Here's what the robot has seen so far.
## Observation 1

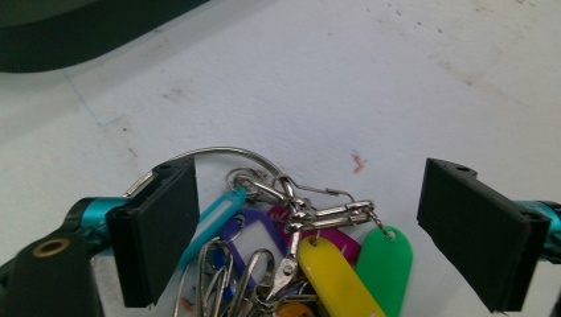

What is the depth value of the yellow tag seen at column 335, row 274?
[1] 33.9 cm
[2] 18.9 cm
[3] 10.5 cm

3

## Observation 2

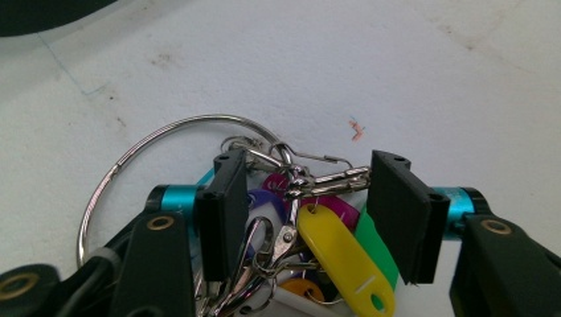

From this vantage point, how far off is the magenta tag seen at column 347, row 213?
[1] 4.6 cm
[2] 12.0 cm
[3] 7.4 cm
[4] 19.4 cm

2

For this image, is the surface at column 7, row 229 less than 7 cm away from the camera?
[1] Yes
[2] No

2

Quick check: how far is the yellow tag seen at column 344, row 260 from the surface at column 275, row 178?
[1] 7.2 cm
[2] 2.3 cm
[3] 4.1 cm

3

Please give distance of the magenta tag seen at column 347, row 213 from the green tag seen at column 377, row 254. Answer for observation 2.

2.0 cm

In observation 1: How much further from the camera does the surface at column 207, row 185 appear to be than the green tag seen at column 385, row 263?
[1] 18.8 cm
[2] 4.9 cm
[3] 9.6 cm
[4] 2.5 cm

4

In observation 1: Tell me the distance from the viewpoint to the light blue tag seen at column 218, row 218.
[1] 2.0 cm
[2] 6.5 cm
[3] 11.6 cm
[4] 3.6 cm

3

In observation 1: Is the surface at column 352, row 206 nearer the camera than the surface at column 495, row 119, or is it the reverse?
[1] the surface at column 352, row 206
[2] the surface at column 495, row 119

1

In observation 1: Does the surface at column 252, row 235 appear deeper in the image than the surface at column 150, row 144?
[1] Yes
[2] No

2

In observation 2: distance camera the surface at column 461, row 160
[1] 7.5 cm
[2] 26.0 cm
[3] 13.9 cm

3

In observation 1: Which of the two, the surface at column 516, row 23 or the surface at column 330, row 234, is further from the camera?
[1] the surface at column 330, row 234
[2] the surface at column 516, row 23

2

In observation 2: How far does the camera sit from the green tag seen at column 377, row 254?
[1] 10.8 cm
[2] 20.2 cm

1

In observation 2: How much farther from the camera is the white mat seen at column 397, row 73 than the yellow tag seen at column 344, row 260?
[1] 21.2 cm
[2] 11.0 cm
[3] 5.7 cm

3

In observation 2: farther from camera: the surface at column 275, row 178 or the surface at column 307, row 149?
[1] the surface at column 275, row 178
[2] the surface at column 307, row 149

2

